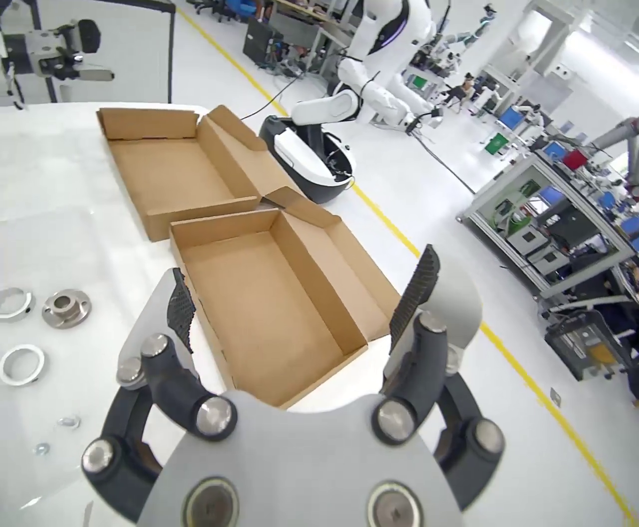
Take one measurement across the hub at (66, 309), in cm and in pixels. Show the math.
Physical size ≈ 5.1 cm
Opposite edges: (58, 291), (75, 326)
Size in pixels = √((75 - 58)² + (326 - 291)²) = 39 px
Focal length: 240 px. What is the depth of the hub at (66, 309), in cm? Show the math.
Depth = focal length × physical size / size in pixels = 240 × 5.1 / 39 = 31.4 cm
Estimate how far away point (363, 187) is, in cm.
234.2
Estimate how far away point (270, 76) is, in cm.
308.3
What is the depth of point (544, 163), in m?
2.066
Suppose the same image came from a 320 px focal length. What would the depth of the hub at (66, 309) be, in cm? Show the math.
Depth = focal length × physical size / size in pixels = 320 × 5.1 / 39 = 41.8 cm
